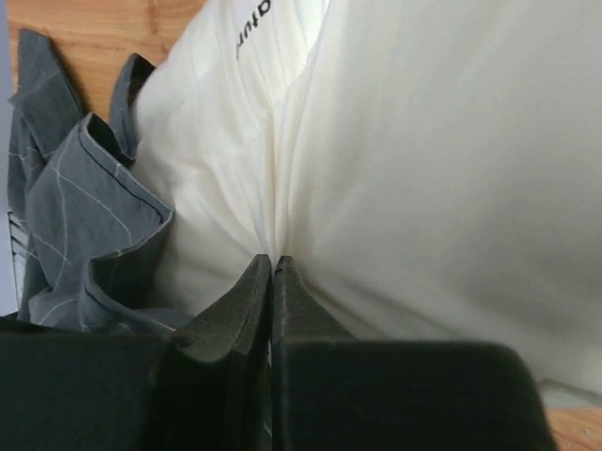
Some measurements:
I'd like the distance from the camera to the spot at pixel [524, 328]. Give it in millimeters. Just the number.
199

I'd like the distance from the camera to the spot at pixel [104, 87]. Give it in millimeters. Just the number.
455

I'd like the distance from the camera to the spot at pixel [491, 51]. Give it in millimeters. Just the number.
180

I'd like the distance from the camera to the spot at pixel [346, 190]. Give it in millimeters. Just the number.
206

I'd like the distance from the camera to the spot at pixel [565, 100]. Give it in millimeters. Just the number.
172

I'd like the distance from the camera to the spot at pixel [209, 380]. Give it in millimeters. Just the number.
46

